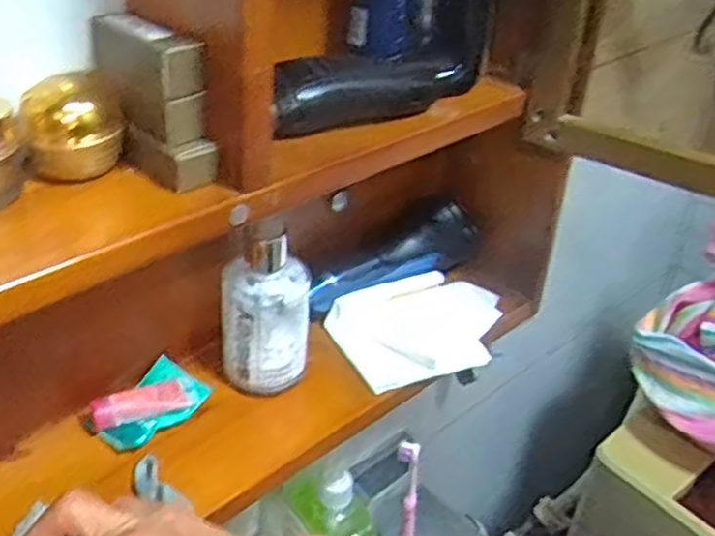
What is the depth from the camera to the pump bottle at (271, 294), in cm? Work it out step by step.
Edges: (267, 218), (267, 395)
Real size parallel to the image plane ≈ 11.4 cm
Size in the image = 395 − 218 = 177 px
Focal length ≈ 740 px
Distance from the camera = focal length × real size ÷ size in the image = 740 × 11.4 ÷ 177 = 47.7 cm
